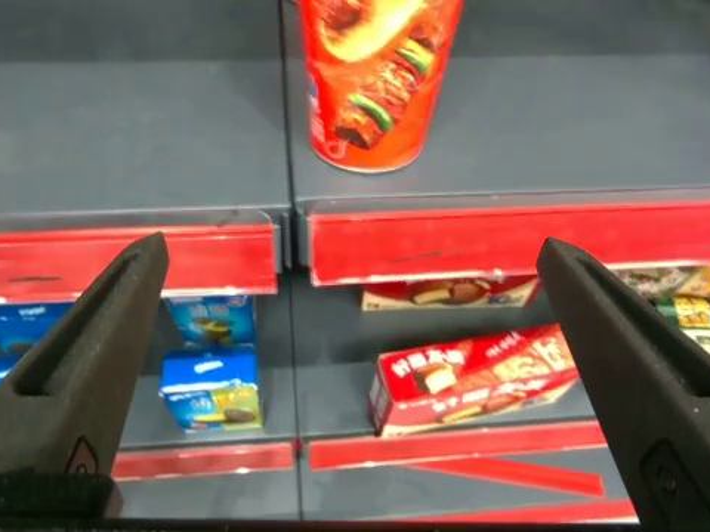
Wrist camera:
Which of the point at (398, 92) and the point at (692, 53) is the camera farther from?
the point at (692, 53)

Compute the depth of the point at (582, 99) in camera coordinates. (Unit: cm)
about 32.6 cm

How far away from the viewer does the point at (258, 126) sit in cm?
about 29.1 cm

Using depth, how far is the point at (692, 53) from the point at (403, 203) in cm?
about 27.0 cm

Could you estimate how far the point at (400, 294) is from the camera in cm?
about 66.4 cm

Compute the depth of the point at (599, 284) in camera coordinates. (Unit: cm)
about 10.7 cm

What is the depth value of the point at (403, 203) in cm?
about 26.5 cm

